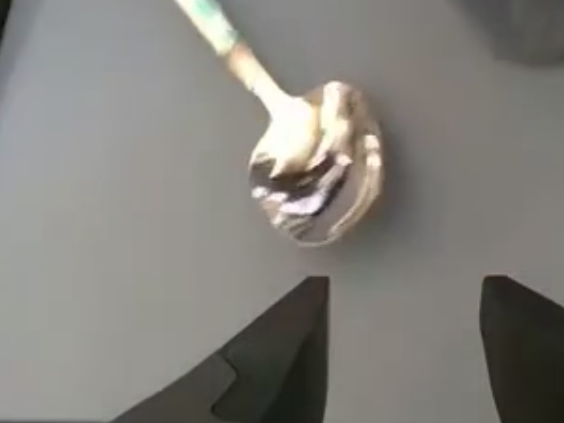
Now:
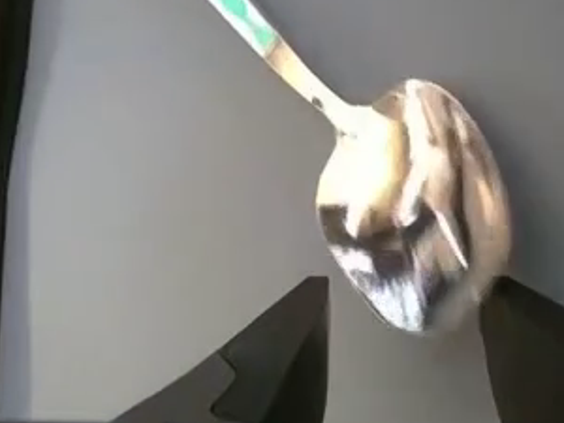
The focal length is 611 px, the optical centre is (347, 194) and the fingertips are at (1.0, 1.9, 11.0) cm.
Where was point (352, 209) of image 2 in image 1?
[277, 161]
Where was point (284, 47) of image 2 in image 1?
[240, 49]
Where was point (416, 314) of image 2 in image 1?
[307, 224]
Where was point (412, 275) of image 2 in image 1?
[311, 197]
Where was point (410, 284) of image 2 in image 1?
[308, 202]
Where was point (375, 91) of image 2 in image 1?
[306, 87]
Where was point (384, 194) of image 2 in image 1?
[303, 151]
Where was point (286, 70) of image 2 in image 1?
[238, 68]
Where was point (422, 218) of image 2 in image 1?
[328, 163]
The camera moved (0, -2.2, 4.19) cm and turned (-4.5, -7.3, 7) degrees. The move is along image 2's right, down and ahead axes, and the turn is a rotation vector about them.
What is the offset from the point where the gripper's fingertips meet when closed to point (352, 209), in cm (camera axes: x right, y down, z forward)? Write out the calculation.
Same point in image 1: (277, 161)
Lens distortion: small
Corrected for the turn = (277, 161) rotated by (4.5, 7.3, -7) degrees = (348, 117)
Parallax in y = 117 - 209 = -92 px
Pixels from centre = 117 - 194 = -77 px
Depth = (focal length × move down - pixels from centre × move ahead) / parallax = (611 × (-2.2) - (-77) × 4.19) / (-92) = (-1344.2 - (-322.63)) / (-92) = -1021.57 / (-92) = 11.1 cm
Right of the camera = (x - centre x) × depth / focal length = (352 - 347) × 11.1 / 611 = 0.1 cm
Down from the camera = (y - centre y) × depth / focal length = (209 - 194) × 11.1 / 611 = 0.3 cm
Offset = (right, down, depth) - fingertips = (0.1, 0.3, 11.1) - (1.0, 1.9, 11.0) = (-0.9, -1.6, 0.1) cm
If I closed now, would that point be between the fingertips? maybe
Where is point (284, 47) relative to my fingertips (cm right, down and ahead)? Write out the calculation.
Same point in image 1: (240, 49)
Lens distortion: small
Corrected for the turn = (240, 49) rotated by (4.5, 7.3, -7) degrees = (298, 10)
Parallax in y = 10 - 47 = -37 px
Pixels from centre = 10 - 194 = -184 px
Depth = (focal length × move down - pixels from centre × move ahead) / parallax = (611 × (-2.2) - (-184) × 4.19) / (-37) = (-1344.2 - (-770.96)) / (-37) = -573.24 / (-37) = 15.5 cm
Right of the camera = (x - centre x) × depth / focal length = (284 - 347) × 15.5 / 611 = -1.6 cm
Down from the camera = (y - centre y) × depth / focal length = (47 - 194) × 15.5 / 611 = -3.7 cm
Offset = (right, down, depth) - fingertips = (-1.6, -3.7, 15.5) - (1.0, 1.9, 11.0) = (-2.6, -5.6, 4.5) cm
If I closed now, would that point be between the fingertips? no
